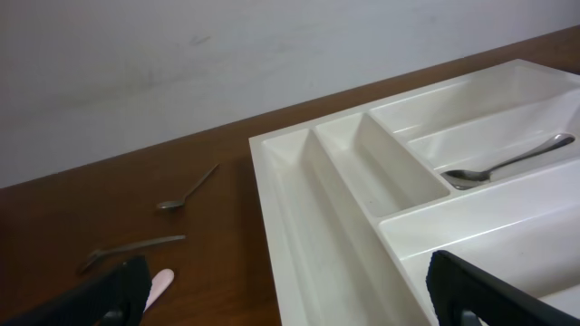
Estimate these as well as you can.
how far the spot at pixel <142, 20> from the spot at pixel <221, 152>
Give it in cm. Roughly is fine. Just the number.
26
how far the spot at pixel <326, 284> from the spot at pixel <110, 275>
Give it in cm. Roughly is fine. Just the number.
23
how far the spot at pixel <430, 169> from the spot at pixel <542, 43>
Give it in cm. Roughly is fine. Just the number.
56
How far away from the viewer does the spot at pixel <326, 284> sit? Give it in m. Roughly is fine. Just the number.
0.27
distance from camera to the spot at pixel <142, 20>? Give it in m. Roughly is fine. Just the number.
0.50
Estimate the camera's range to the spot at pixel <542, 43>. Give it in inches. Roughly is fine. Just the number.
24
